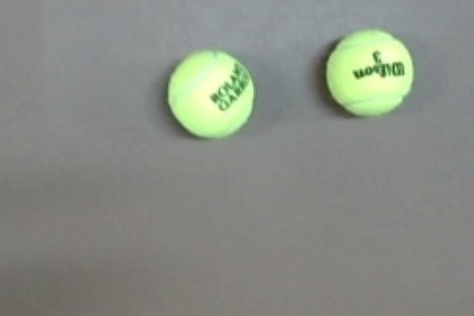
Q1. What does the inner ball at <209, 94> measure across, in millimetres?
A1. 67 mm

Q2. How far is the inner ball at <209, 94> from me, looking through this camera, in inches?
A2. 22.3 in

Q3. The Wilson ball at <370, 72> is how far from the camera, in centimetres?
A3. 57.3 cm

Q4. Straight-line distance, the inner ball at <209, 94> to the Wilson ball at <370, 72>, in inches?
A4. 4.9 in

